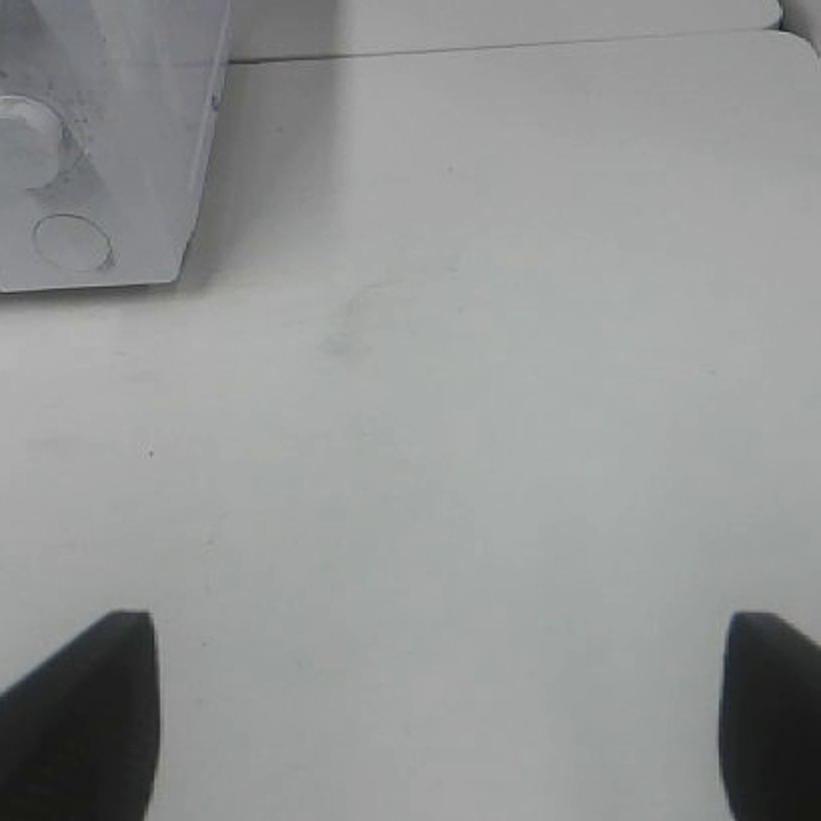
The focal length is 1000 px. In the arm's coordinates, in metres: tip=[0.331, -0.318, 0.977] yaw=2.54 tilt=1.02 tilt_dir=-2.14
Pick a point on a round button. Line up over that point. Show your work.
Round button: at (23, 137)
Where the gripper would land: below the picture
Gap right in the picture ≈ -0.183 m
Gap up in the picture ≈ 0.312 m
Picture right, in the arm's axes = (cos(yaw), sin(yaw)) = (cos(2.54), sin(2.54)) = (-0.824, 0.566)
Picture up, in the arm's axes = (-sin(yaw), cos(yaw)) = (-0.566, -0.824)
Move = gap right × picture right + gap up × picture up = -0.183 × (-0.824, 0.566) + 0.312 × (-0.566, -0.824) = (-0.026, -0.361) m
Target = tip + move = (0.331, -0.318) + (-0.026, -0.361) = (0.305, -0.679) m
Length of the move = √((-0.026)² + (-0.361)²) = 0.362 m
Already lined up (within 0.02 m)? 0.362 ≥ 0.02, so no
